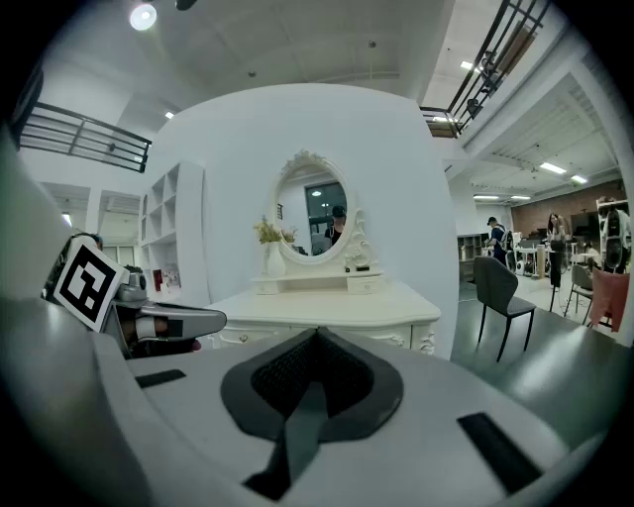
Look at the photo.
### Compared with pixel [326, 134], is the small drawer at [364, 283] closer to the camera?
yes

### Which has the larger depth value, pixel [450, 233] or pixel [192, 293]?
pixel [192, 293]

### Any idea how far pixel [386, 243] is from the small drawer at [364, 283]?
32 centimeters

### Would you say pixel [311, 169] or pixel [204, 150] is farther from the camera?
pixel [204, 150]

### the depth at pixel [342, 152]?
83 centimeters

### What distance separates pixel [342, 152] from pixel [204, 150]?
137 centimeters

